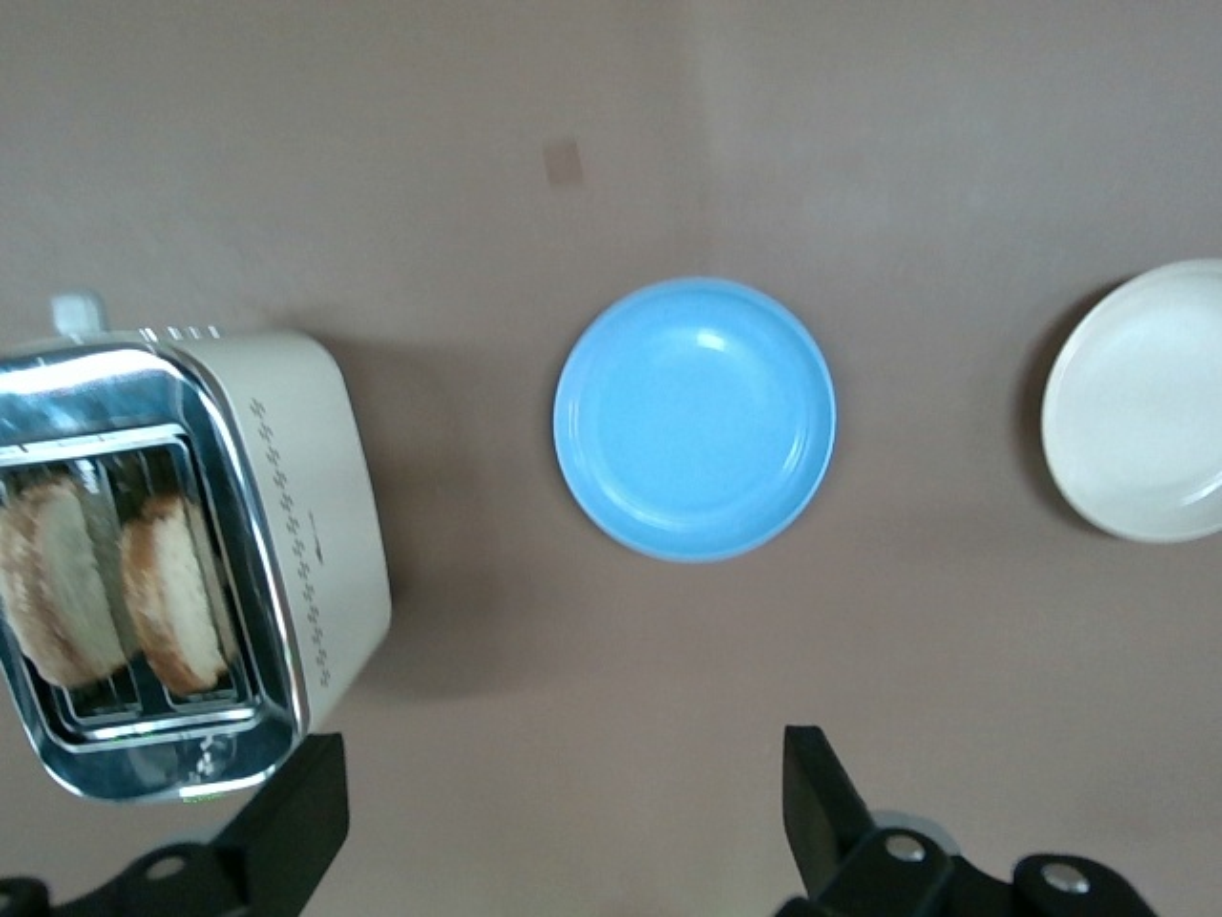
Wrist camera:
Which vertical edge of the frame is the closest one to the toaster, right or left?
Left.
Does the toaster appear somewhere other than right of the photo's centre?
Yes.
